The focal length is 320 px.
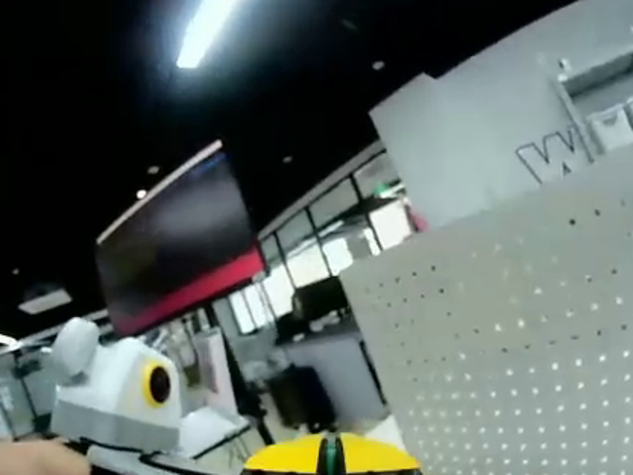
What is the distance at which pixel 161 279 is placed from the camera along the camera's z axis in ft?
2.492

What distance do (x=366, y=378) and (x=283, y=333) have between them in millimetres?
1040

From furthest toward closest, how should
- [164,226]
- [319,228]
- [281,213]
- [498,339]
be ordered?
[281,213] → [319,228] → [164,226] → [498,339]

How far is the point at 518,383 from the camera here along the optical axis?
0.846 feet

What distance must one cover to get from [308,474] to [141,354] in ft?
0.405

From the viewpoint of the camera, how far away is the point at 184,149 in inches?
110.98

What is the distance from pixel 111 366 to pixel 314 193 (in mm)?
4709

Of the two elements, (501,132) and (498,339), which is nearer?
(498,339)

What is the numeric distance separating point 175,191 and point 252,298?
514.2 cm

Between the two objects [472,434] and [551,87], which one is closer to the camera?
[472,434]

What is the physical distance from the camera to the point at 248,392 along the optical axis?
33.49 inches

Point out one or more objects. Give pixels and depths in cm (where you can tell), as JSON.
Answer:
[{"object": "thin green hook", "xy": [330, 460]}, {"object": "perforated plate", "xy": [598, 351], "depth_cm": 19.2}]

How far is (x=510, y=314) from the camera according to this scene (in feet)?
0.861

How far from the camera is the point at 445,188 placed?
8.853 ft

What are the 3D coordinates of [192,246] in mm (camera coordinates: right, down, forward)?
(-296, 15, 729)

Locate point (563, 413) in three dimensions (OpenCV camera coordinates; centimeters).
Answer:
(25.2, 16.7, 21.6)

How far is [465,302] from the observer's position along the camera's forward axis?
0.299 metres

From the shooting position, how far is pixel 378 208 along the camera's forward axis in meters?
4.070
